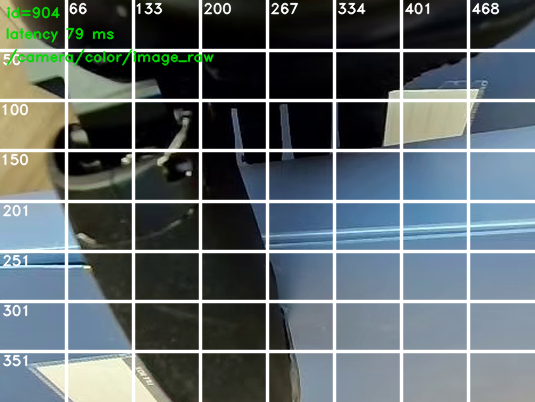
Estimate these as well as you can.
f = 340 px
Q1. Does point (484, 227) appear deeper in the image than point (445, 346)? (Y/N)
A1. N

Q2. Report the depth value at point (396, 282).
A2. approximately 99 millimeters

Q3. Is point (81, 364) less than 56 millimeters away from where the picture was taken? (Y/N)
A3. N

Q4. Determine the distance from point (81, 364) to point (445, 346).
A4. approximately 132 millimeters

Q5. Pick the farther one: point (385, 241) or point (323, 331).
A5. point (323, 331)

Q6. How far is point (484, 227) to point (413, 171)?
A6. approximately 23 millimeters

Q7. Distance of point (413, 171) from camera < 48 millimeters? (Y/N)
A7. N

